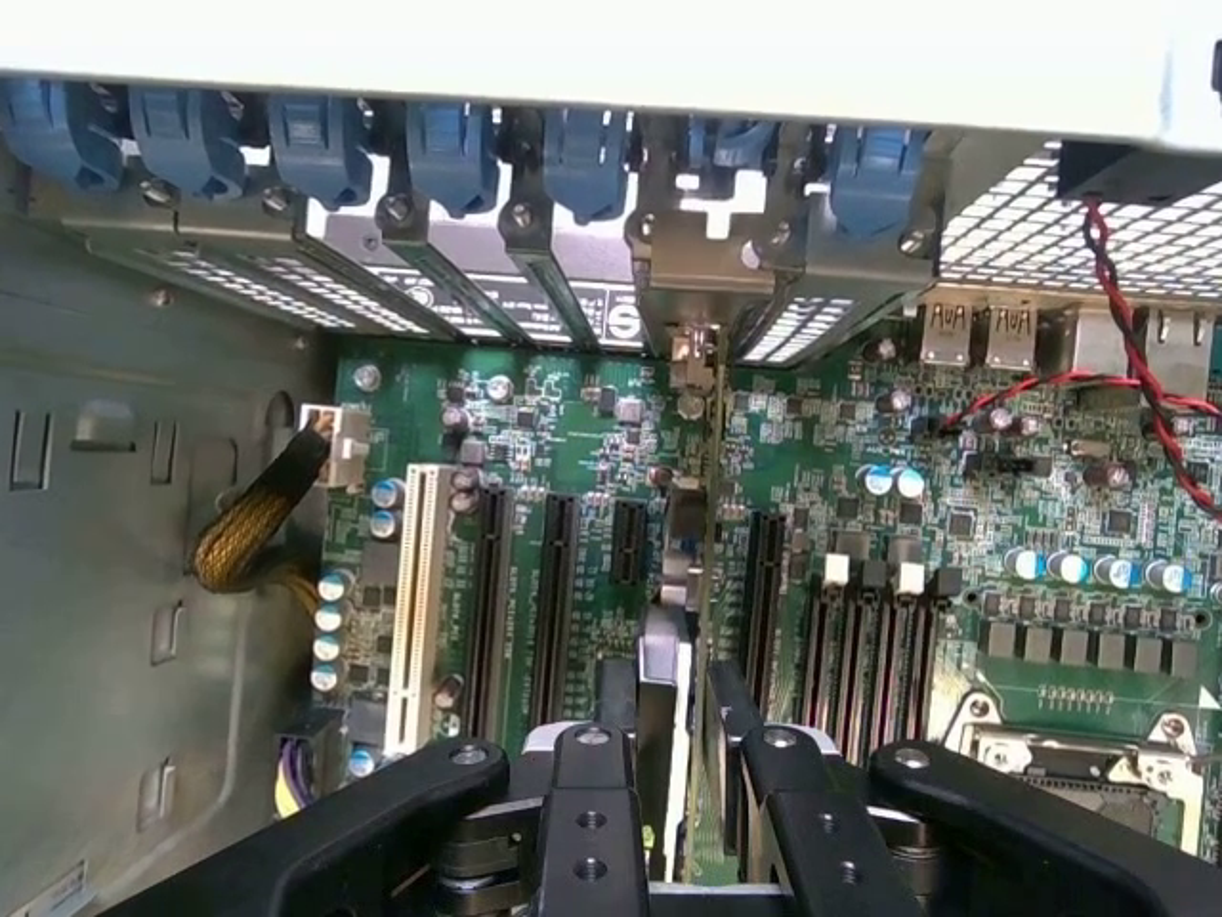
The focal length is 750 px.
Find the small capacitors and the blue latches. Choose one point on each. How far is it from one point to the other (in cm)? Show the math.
Small capacitors: pixel (888, 482), depth ≈ 21.9 cm
Blue latches: pixel (573, 163), depth ≈ 10.6 cm
Offset across the image ≈ 9.9 cm
Depth offset = 21.9 − 10.6 = 11.3 cm
Total distance = √(offset across the image² + depth offset²) = √(9.9² + 11.3²) = 15.0 cm
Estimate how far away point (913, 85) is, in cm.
7.5
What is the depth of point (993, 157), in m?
0.113
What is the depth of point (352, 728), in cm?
22.8
